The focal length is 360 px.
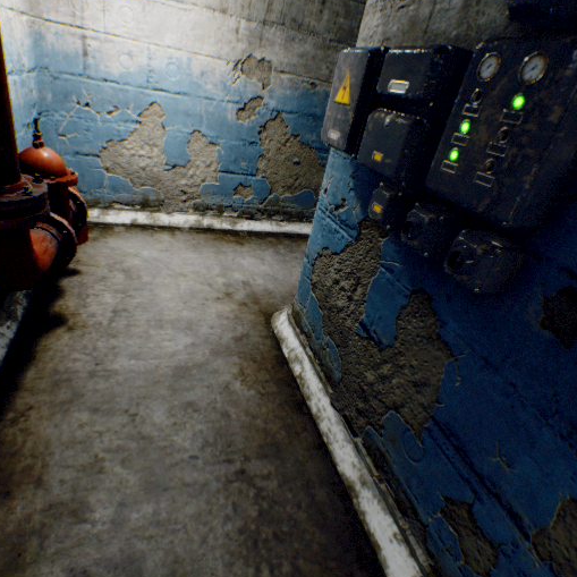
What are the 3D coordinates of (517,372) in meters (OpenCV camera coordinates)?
(0.61, 0.22, 1.00)

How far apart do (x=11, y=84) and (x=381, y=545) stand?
3083mm

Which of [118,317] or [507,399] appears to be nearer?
[507,399]

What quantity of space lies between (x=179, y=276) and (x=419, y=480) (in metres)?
2.24

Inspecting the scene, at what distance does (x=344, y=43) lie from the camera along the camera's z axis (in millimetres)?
3368

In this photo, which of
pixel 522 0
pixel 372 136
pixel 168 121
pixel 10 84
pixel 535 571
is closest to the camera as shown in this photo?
pixel 522 0

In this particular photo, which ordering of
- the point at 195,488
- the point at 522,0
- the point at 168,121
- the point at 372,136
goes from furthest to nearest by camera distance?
the point at 168,121
the point at 195,488
the point at 372,136
the point at 522,0

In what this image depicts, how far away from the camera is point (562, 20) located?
32.5 inches

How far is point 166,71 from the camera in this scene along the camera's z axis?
3.03 metres

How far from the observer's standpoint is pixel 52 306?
2302mm

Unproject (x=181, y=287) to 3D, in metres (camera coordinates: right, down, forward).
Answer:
(-0.84, -0.01, 2.80)

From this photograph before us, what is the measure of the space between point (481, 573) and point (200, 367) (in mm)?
1519

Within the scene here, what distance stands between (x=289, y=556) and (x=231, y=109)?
11.1ft

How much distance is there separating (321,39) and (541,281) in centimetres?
330

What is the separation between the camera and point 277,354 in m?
2.36

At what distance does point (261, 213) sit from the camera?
13.2 feet

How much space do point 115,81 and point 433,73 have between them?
2896mm

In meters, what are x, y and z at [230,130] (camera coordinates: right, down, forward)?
(-0.57, -1.53, 3.45)

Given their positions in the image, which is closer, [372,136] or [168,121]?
[372,136]

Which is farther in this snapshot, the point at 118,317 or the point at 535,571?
the point at 118,317

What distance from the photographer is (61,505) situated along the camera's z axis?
1370 mm

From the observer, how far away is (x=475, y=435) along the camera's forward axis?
1128mm

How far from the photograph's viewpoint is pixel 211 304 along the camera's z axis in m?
2.69
